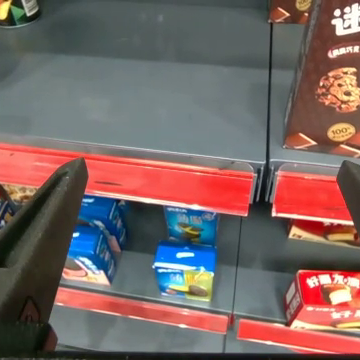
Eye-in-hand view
Q: Tell me the distance between the camera and the red carton near <333, 299>.
a. 104.7cm
b. 48.4cm
A: b
Q: Along the camera's depth axis, how much farther is the surface at <182, 16> than the surface at <189, 63>?
a. 14.8cm
b. 7.3cm
c. 29.9cm
A: b
Q: Report the point-to-point distance between the surface at <250, 104> and the red carton near <333, 299>.
a. 23.1cm
b. 34.0cm
c. 73.6cm
d. 50.0cm
A: b
